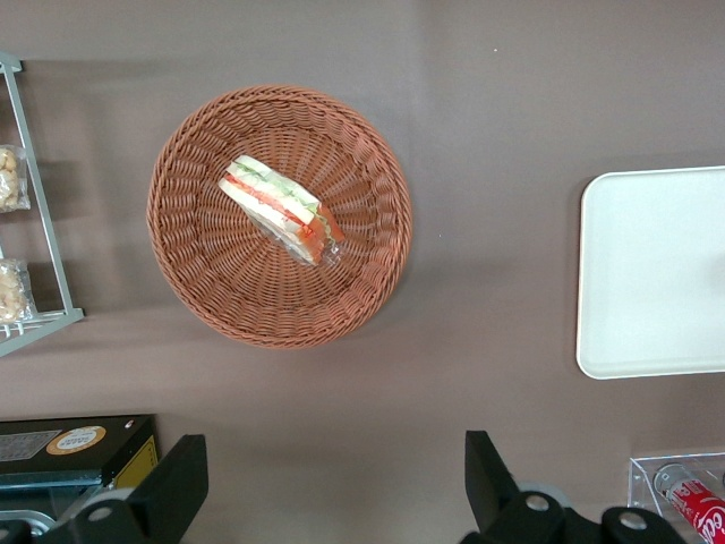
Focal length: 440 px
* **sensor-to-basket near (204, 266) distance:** 0.538 m
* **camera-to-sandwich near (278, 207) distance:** 0.433 m
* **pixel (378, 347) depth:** 0.575 m
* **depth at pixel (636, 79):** 0.508 m
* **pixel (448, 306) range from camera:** 0.563 m
